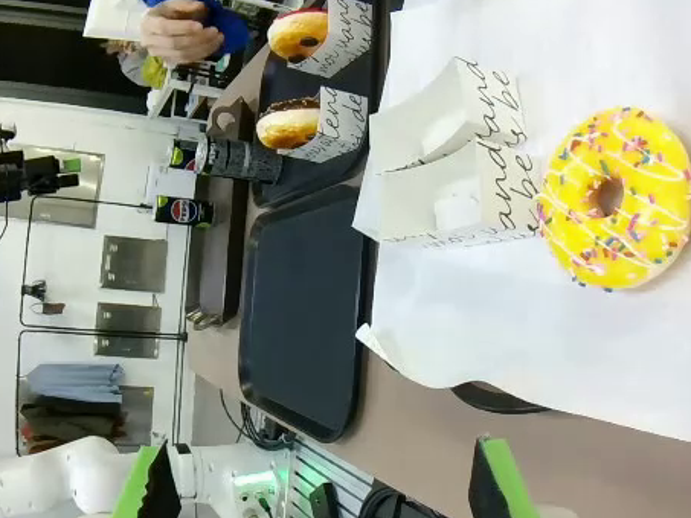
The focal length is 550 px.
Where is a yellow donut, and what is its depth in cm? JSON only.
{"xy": [618, 192], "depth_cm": 24.4}
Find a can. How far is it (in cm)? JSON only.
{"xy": [174, 211], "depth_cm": 99.5}
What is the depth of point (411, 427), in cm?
44.5
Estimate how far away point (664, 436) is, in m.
0.240
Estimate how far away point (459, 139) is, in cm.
33.1
